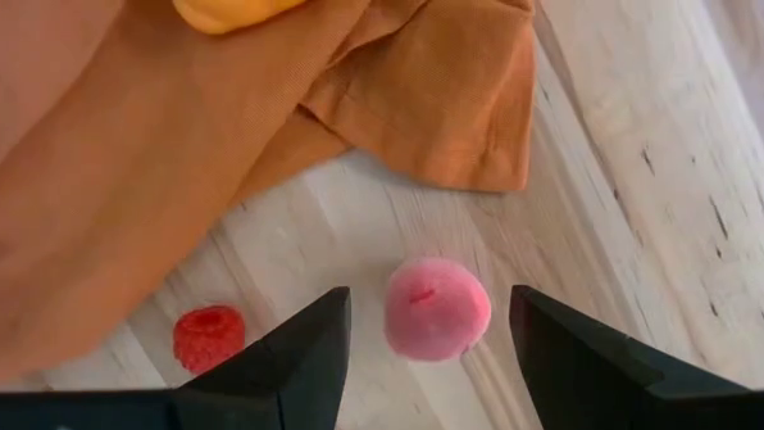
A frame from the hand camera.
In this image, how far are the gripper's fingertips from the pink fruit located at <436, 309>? About 0.6 cm.
